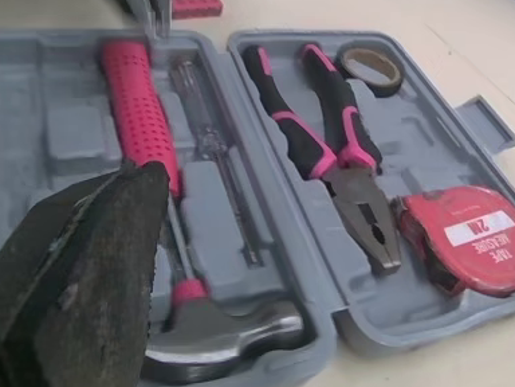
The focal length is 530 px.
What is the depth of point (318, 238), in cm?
21.1
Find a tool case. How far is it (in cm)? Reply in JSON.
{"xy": [36, 132], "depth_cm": 21.9}
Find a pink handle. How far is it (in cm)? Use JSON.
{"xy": [137, 112], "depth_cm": 23.3}
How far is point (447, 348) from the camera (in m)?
0.209
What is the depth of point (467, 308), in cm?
20.9
